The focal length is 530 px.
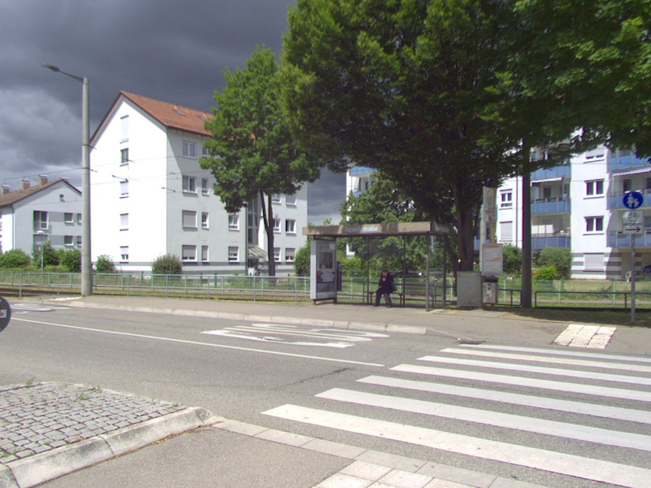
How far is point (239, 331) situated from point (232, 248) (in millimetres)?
33483

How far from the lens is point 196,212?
4192 centimetres

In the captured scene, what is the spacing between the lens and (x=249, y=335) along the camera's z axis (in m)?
11.4

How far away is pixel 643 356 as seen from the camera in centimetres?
904

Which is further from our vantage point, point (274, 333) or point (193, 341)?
point (274, 333)

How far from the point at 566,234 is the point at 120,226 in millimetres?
36198

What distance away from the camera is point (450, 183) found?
52.6 feet

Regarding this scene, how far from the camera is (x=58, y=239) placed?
6102 cm

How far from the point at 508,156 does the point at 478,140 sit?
193cm

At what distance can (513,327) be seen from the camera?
39.0 feet

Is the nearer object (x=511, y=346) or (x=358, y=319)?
(x=511, y=346)

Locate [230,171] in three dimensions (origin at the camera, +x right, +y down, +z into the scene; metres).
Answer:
(-5.67, -4.21, 30.93)

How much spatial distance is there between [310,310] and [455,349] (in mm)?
6465

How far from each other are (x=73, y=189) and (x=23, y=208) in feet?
21.3

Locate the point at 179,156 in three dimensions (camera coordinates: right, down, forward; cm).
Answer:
(-1152, -670, 4073)

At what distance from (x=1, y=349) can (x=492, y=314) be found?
1119 centimetres

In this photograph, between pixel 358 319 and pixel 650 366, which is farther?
pixel 358 319

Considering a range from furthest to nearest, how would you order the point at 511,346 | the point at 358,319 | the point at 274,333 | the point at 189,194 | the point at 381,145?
the point at 189,194, the point at 381,145, the point at 358,319, the point at 274,333, the point at 511,346

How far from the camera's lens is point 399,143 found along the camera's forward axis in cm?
1541

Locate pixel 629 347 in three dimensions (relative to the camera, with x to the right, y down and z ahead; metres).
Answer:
(5.40, 1.82, 9.82)

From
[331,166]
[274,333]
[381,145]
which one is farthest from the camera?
[331,166]

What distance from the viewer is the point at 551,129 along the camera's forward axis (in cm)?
1164

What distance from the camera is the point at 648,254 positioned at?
39.8 metres
